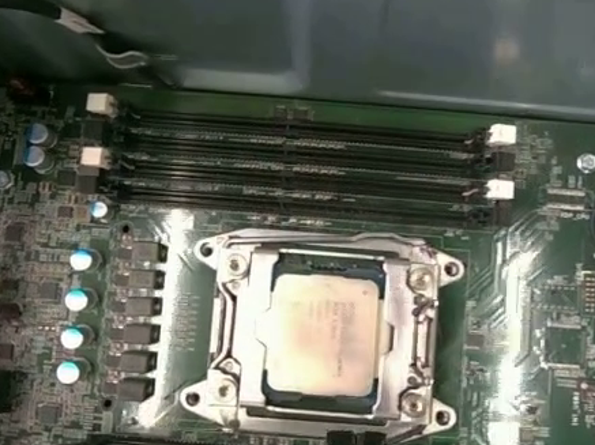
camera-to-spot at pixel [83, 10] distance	17 centimetres
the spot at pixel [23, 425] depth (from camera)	20 centimetres
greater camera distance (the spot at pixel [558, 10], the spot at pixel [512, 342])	The spot at pixel [512, 342]
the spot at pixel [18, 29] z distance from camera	18 centimetres
